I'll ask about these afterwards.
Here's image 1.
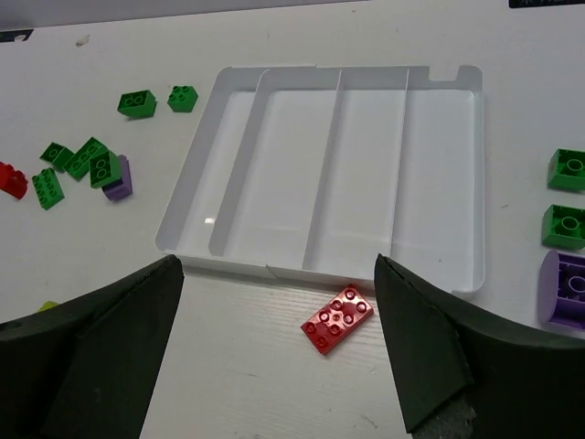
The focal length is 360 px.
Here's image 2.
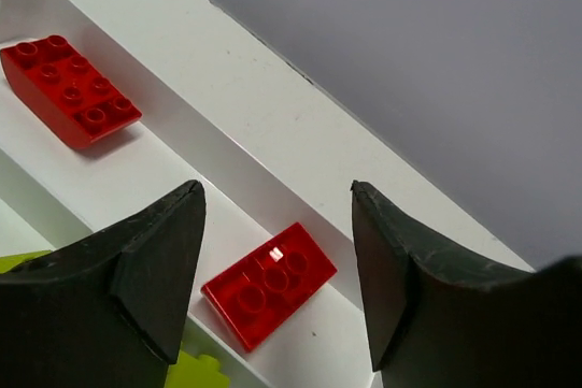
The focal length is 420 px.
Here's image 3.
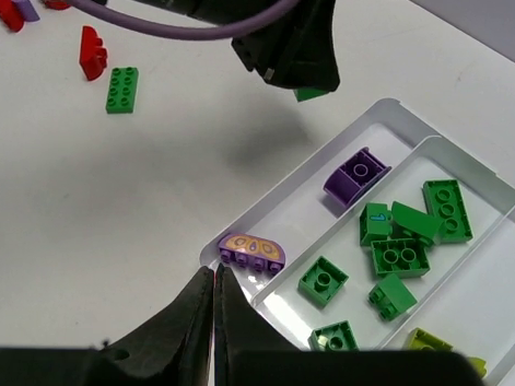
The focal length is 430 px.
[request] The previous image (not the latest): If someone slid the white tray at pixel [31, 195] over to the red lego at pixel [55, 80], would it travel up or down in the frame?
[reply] up
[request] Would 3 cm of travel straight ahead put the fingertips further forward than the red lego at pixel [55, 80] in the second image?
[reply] no
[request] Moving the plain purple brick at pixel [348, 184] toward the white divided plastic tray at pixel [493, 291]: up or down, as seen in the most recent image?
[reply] down
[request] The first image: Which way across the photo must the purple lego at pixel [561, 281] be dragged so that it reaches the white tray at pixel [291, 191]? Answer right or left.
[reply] left
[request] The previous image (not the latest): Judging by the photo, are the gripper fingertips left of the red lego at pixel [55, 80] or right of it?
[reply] right
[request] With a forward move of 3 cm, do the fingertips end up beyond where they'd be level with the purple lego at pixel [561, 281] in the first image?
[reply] no
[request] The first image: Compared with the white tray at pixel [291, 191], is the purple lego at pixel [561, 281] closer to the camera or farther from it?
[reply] closer
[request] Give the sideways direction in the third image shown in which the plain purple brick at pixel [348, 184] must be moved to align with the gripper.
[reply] left
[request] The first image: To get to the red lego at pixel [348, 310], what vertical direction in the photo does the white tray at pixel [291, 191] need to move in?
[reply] down
